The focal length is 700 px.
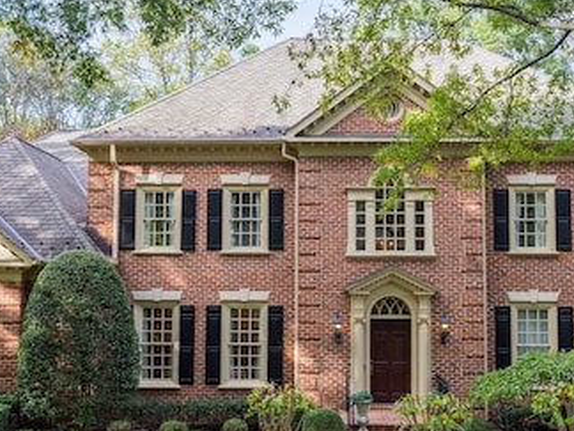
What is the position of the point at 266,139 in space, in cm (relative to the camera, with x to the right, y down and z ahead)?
(-48, -186, 1727)

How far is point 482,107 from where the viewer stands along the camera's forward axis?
35.4 ft

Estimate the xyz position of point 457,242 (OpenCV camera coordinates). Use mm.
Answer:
(4111, 638, 16653)

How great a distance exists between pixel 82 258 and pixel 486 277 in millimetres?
9341

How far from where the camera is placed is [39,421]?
15265 mm

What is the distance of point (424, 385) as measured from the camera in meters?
16.3

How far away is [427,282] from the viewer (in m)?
16.5

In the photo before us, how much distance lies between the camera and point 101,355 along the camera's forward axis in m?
15.1

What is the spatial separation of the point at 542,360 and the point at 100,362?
9106 millimetres

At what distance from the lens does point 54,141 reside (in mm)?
25795

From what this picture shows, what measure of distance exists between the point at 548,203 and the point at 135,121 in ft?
34.9

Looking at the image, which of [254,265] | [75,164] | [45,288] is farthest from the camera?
[75,164]

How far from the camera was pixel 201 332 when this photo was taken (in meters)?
17.5

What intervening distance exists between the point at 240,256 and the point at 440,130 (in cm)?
817

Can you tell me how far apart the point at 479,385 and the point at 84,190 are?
1522 cm

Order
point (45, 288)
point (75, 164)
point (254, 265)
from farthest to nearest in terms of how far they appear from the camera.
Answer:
point (75, 164), point (254, 265), point (45, 288)

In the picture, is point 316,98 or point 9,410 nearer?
point 9,410

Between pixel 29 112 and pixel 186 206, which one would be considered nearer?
pixel 186 206

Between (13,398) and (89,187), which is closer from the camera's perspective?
(13,398)

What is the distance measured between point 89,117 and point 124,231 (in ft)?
65.4

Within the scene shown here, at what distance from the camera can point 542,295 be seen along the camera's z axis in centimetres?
1684

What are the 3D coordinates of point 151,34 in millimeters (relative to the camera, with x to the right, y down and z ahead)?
(-1805, -2420, 9595)

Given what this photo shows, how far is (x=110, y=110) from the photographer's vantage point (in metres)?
35.3
